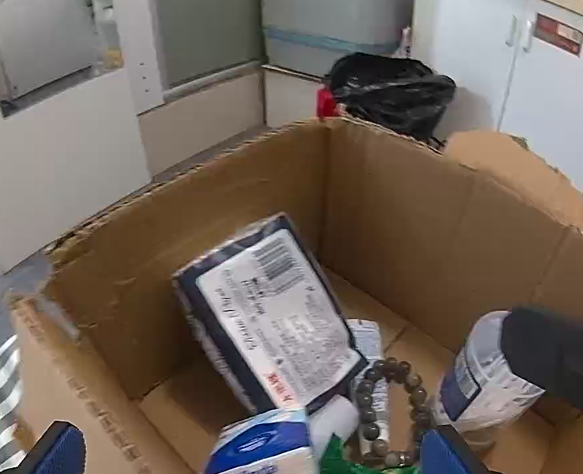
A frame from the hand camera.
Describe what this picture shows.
An open cardboard box holds several small items, including packets, a beaded loop and a clear plastic container, with white cabinets in the background.
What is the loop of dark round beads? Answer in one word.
Bracelet
Is it the case that the spot @ x=258, y=464 lies farther from the camera than the dark blue packet @ x=275, y=314? Answer in JSON.
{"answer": false}
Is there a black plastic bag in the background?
Yes, there is a black plastic bag in the background.
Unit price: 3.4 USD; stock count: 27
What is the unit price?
3.4 USD
